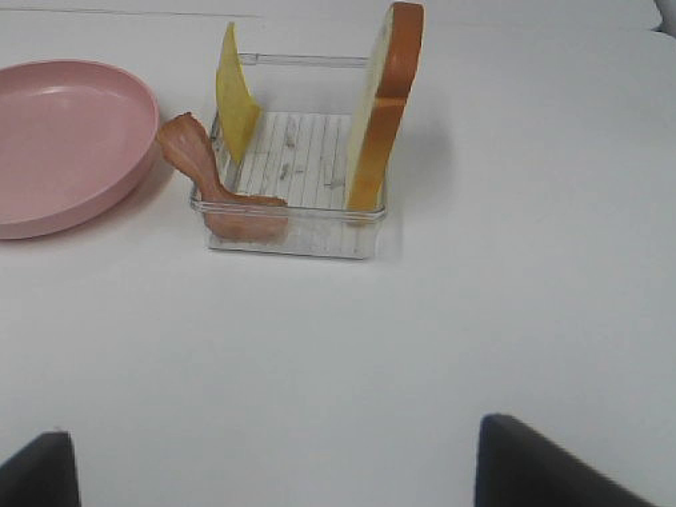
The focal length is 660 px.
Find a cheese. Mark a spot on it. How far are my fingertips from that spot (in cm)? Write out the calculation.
Where the fingertips would meet: at (268, 468), depth ≈ 12.0 cm
Cheese: at (235, 94), depth ≈ 53.3 cm
Ahead = object depth − fingertip depth = 53.3 − 12.0 = 41.3 cm
Right of the fingertips ≈ -2.6 cm
Down from the fingertips ≈ -19.2 cm
Distance = √(ahead² + right² + down²) = √(41.3² + (-2.6)² + (-19.2)²) = 45.6 cm
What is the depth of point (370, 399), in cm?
39.8
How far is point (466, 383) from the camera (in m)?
0.40
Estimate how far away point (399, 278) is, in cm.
45.9
